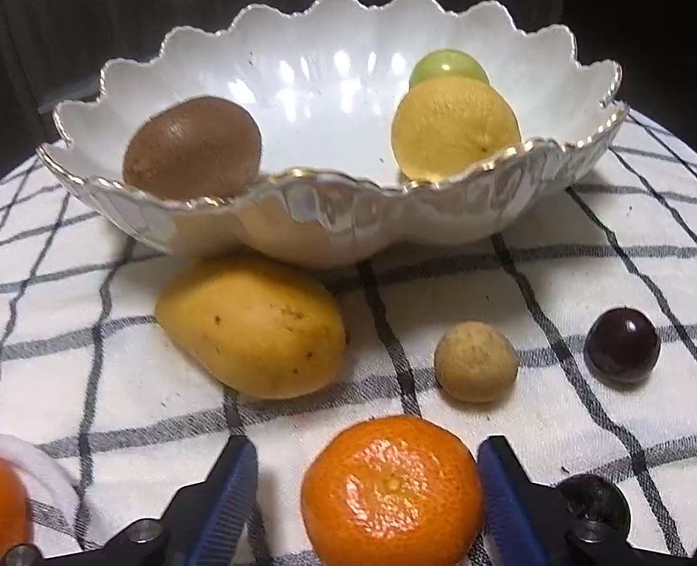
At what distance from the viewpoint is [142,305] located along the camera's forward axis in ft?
0.602

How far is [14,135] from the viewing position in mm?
698

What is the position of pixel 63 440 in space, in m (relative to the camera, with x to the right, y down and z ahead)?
(-0.109, 0.056, 0.139)

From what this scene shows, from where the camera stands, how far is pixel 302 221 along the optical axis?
0.398 ft

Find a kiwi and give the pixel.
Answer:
(192, 147)

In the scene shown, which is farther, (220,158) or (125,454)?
(220,158)

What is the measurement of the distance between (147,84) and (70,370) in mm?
191

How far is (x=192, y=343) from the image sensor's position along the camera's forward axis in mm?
137

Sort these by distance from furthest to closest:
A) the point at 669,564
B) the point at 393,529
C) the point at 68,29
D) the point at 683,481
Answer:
the point at 68,29
the point at 683,481
the point at 393,529
the point at 669,564

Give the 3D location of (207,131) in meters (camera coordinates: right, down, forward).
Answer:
(-0.059, -0.065, 0.178)

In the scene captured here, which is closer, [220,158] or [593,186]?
[220,158]

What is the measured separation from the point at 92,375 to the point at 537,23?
91.1 cm

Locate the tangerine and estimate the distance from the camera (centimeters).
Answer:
(392, 503), 9.1 centimeters

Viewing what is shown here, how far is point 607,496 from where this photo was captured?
9.4cm

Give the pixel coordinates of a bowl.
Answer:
(328, 51)

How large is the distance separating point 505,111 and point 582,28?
2.267 feet

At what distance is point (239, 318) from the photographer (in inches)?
5.05

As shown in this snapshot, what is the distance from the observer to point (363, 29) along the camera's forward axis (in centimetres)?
31.0

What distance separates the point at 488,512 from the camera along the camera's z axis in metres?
0.097

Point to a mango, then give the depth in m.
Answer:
(255, 326), 0.127 m

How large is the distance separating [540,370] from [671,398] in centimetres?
5.5
